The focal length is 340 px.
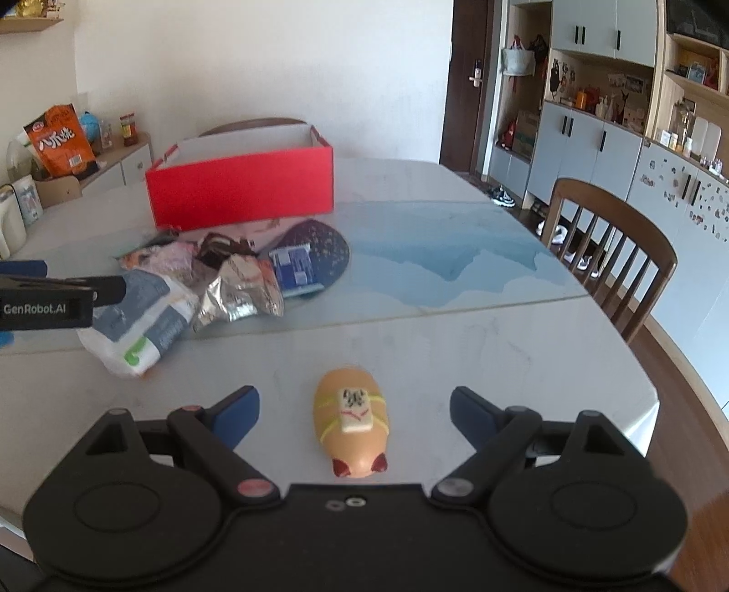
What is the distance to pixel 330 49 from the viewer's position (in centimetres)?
104.7

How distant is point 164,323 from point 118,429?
0.750 ft

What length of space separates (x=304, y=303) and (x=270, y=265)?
6.1 cm

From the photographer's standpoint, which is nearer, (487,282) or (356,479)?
(356,479)

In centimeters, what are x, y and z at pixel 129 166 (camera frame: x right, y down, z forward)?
(-83.5, -53.4, 96.2)

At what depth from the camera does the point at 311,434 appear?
0.762 ft

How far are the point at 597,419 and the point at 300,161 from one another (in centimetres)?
46.6

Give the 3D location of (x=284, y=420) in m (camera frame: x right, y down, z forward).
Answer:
(-0.053, 0.081, 0.240)

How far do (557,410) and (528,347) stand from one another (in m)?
0.075

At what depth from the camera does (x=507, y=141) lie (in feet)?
8.329

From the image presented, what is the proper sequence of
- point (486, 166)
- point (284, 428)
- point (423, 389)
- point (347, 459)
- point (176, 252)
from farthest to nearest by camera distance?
point (486, 166)
point (176, 252)
point (423, 389)
point (284, 428)
point (347, 459)

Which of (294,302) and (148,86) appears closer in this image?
(294,302)

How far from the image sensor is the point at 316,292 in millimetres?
359

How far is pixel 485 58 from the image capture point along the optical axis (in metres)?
2.349

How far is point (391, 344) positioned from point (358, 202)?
0.325m

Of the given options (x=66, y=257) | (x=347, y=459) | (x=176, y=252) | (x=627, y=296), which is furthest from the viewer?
(x=627, y=296)

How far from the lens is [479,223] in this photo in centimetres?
51.5

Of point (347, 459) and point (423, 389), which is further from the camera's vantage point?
point (423, 389)

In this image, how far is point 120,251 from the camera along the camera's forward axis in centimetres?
43.0

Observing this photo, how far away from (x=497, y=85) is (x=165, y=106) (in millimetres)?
2747

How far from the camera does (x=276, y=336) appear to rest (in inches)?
12.08

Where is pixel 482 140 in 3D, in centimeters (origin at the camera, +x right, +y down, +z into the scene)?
(120.8, -164.4, 280.1)

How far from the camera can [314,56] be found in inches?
41.58
